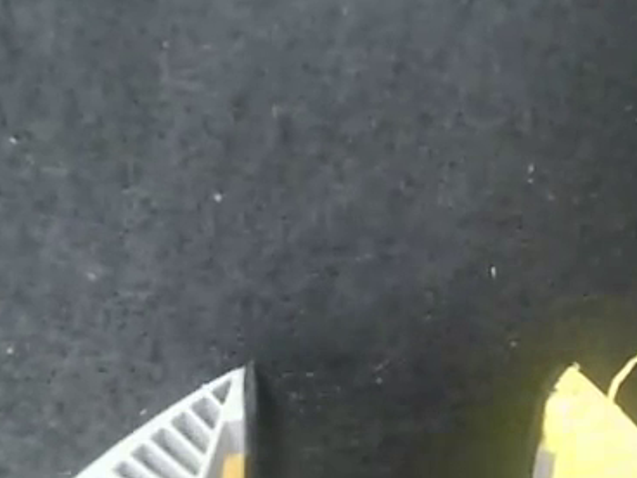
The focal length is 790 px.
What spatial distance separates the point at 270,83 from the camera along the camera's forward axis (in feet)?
0.376

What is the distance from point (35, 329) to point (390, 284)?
0.054 m

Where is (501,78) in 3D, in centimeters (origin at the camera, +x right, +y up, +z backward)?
(2.6, 2.3, -11.5)

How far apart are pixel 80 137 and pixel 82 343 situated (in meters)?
0.031

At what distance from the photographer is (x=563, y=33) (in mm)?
114

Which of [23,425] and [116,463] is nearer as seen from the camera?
[116,463]

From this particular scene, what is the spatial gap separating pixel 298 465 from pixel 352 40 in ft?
0.213

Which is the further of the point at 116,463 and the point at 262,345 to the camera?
the point at 262,345

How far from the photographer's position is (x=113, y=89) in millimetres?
115

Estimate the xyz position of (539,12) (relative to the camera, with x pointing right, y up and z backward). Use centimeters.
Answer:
(3.1, 3.2, -11.3)

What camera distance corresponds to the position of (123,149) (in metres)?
0.116

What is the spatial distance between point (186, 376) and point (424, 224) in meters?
0.043

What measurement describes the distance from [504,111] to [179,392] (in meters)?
0.064

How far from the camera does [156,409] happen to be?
0.398 ft

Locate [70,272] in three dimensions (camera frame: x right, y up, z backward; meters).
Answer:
(-0.037, -0.005, -0.118)

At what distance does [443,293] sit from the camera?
0.119 meters

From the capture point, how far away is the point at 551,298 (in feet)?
0.390

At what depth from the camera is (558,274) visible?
118mm

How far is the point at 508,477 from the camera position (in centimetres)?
12.3
